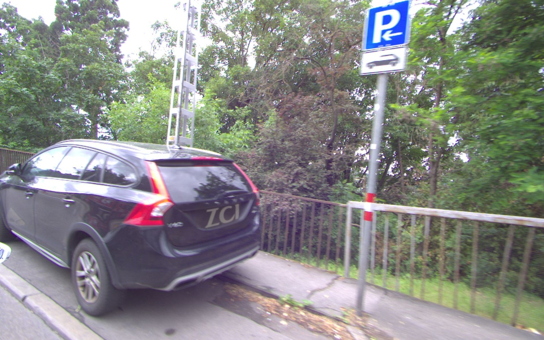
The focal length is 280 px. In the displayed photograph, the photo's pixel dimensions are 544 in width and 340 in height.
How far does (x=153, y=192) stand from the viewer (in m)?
2.27

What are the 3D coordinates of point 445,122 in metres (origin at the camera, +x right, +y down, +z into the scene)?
(3.01, -0.93, 4.87)

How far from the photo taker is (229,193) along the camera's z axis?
2.81 metres

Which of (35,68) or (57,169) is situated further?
(35,68)

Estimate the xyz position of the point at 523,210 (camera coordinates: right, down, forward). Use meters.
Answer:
(5.45, 0.69, 6.10)

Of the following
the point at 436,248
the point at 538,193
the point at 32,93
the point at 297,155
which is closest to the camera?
the point at 538,193

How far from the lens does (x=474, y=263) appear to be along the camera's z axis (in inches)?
218

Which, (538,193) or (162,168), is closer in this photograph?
(162,168)

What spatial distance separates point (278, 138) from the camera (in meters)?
8.04

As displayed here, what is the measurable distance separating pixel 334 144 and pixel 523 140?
192 inches

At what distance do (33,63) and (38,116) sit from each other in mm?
2344

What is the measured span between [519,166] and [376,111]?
3.25 m

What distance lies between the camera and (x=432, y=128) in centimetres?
451

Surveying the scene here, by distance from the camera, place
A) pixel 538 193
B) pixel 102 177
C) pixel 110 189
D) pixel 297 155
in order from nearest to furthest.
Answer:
1. pixel 110 189
2. pixel 102 177
3. pixel 538 193
4. pixel 297 155

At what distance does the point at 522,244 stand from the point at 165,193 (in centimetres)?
762

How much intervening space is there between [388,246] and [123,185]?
7214 mm

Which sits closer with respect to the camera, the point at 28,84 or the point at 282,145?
the point at 282,145

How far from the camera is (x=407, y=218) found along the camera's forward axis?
9.13 meters

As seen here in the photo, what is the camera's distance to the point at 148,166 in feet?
8.11

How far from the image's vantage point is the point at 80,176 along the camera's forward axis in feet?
9.11

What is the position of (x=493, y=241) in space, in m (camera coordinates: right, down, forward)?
(5.76, 1.62, 7.33)

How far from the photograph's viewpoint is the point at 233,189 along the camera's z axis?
2829 millimetres

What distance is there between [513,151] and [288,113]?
4821 mm
